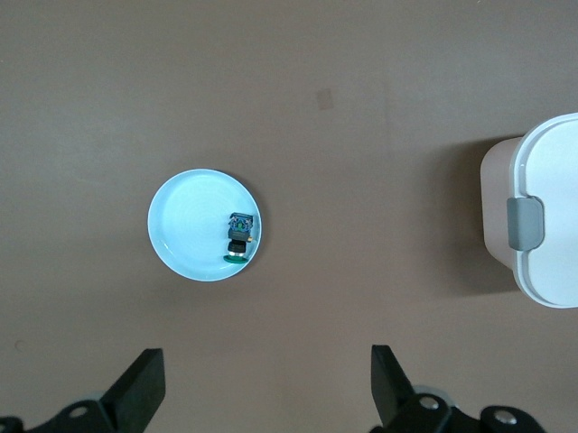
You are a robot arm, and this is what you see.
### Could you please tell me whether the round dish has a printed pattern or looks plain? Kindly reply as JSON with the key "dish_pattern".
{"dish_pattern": "plain"}

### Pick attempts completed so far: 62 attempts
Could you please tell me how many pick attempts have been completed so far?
So far, 62 attempts have been completed.

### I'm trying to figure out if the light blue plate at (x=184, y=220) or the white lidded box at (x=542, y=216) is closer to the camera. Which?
the white lidded box

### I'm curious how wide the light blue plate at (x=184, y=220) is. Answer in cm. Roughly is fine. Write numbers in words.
eighteen centimetres

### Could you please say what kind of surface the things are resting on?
They are resting on a plain, smooth, brownish-grey surface.

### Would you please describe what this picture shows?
A small dark object with a green end rests on a pale blue plate, with a white lidded container to the right and two black gripper fingers at the bottom edge.

